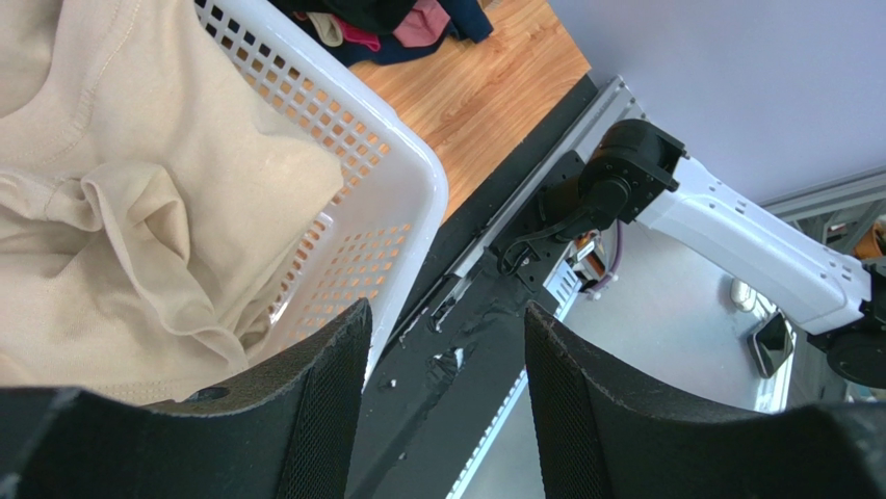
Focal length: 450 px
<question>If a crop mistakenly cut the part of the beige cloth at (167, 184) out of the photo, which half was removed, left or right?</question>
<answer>left</answer>
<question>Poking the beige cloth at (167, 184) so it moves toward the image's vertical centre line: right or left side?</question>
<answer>left</answer>
